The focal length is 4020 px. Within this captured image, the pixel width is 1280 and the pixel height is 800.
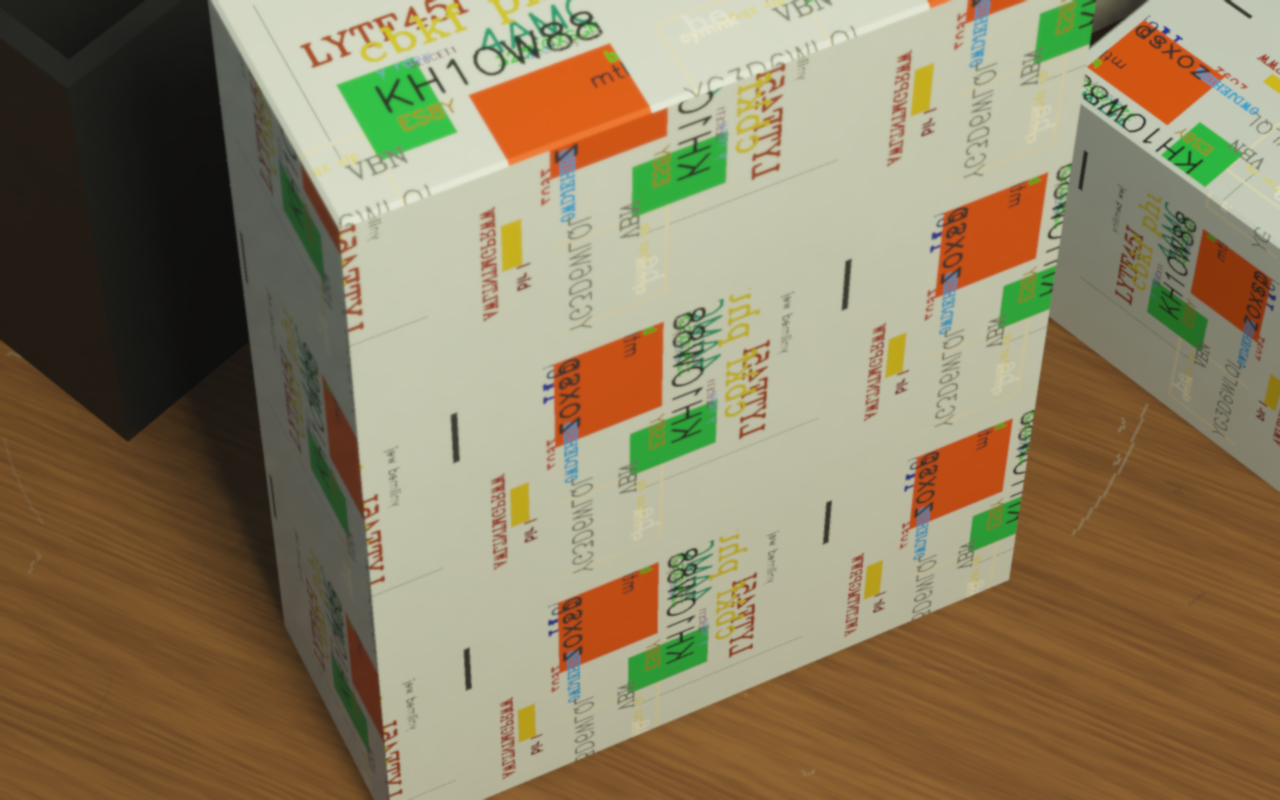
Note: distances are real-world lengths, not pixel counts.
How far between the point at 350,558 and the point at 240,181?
0.078m

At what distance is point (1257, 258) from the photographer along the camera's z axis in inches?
32.34

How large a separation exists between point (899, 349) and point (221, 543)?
0.572 ft

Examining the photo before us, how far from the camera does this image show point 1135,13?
848mm

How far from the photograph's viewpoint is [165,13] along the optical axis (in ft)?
2.588

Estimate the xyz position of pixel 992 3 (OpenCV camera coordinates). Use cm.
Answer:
(6.0, -6.8, 68.9)

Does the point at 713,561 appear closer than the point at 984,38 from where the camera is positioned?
No

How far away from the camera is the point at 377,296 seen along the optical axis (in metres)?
0.673

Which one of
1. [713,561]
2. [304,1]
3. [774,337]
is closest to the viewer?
[304,1]

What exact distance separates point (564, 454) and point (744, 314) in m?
0.042

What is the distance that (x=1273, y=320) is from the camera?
32.71 inches

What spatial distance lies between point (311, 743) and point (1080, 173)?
0.201m

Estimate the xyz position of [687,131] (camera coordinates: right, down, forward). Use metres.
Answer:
(0.008, -0.045, 0.677)

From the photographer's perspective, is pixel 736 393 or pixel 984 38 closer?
pixel 984 38

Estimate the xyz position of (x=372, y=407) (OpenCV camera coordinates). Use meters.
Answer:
(-0.046, 0.001, 0.697)

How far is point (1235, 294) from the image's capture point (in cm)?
83.5

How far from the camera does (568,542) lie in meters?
0.761

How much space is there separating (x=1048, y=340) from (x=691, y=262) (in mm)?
203

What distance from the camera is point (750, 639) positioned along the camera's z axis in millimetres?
823

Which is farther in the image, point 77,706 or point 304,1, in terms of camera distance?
point 77,706

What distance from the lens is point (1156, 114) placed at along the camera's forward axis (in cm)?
83.3

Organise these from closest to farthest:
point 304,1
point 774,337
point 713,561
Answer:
1. point 304,1
2. point 774,337
3. point 713,561

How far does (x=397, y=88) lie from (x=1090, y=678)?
0.245 m
